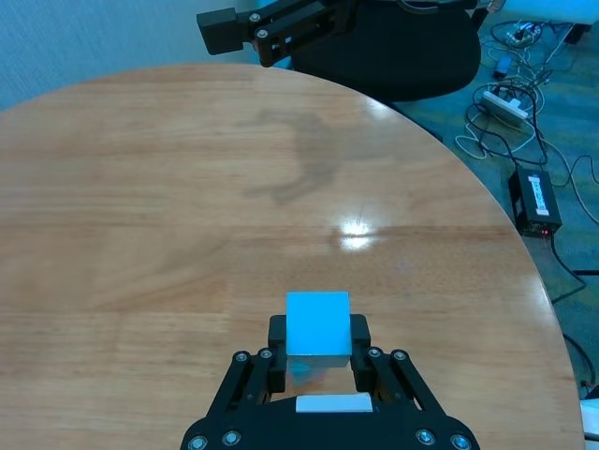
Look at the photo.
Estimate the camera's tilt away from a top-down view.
34 deg

